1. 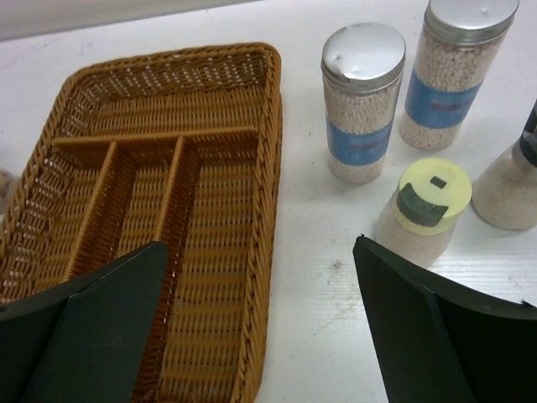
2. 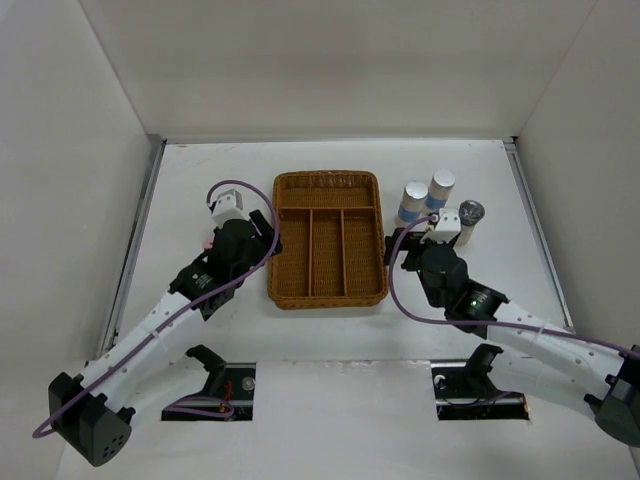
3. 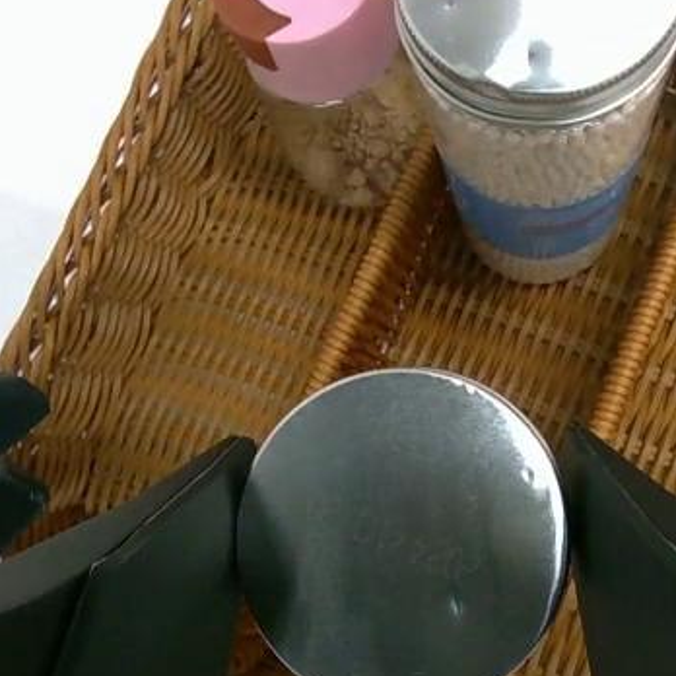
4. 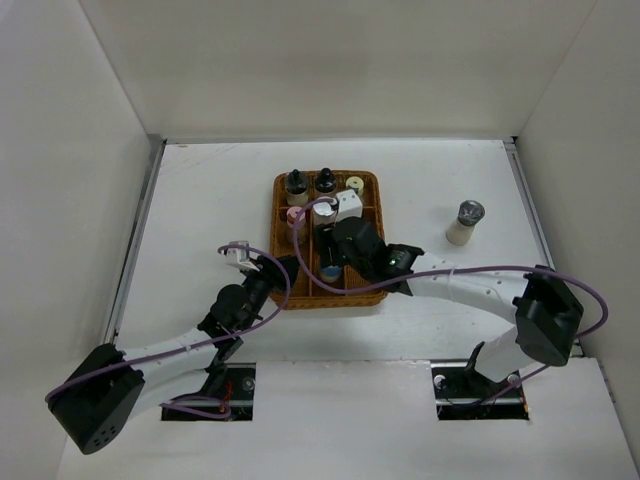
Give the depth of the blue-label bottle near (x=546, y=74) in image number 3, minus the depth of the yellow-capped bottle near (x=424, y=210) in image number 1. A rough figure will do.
-76 mm
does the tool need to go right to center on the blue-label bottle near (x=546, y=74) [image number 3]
yes
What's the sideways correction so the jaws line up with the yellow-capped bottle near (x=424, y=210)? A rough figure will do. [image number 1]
108 mm to the right
